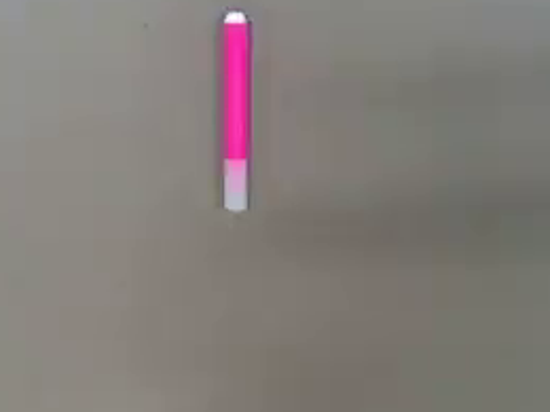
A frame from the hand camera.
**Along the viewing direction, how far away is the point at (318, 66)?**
56.0 centimetres from the camera.

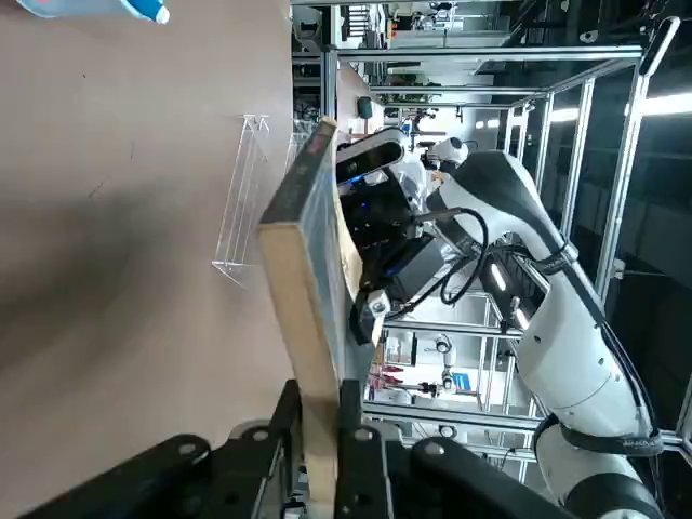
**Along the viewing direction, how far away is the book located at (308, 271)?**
10.7 centimetres from the camera.

